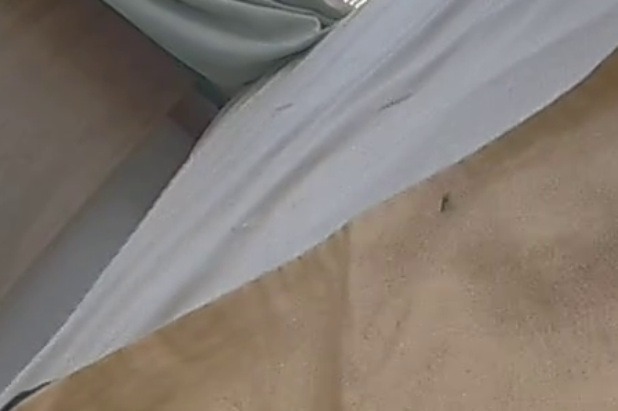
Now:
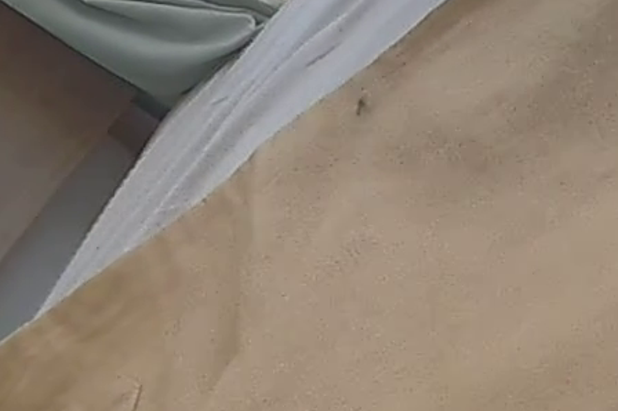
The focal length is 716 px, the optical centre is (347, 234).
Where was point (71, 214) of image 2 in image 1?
[127, 191]
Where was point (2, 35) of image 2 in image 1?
[73, 11]
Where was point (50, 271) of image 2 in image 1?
[104, 244]
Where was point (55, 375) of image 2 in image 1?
[158, 388]
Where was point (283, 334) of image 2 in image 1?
[384, 409]
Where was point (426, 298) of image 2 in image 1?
out of view
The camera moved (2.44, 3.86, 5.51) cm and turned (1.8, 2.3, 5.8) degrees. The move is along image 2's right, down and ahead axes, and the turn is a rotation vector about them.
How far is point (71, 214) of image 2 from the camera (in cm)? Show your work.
Same point in image 1: (127, 191)
Lens distortion: too large to triangulate
Estimated depth ≈ 114.9 cm
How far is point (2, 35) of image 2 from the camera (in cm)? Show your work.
Same point in image 1: (73, 11)
Lens distortion: too large to triangulate
Estimated depth ≈ 121.7 cm
